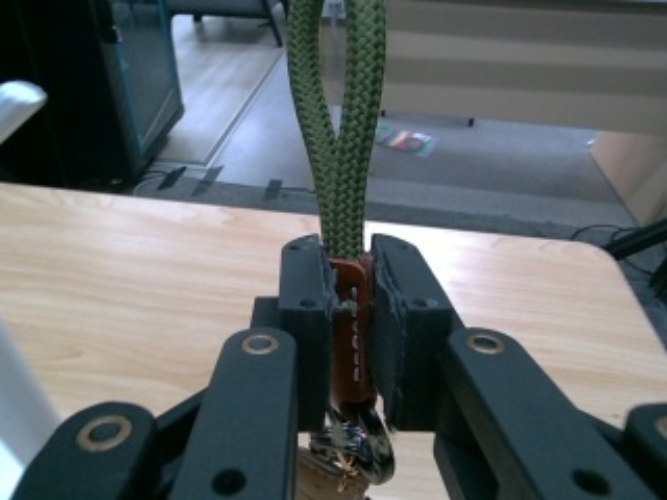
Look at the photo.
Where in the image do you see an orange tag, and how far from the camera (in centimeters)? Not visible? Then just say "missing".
[349, 344], 9.4 centimetres

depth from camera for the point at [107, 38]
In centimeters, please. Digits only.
121.7

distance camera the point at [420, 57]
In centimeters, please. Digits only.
134.0

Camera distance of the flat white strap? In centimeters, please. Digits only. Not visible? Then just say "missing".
missing

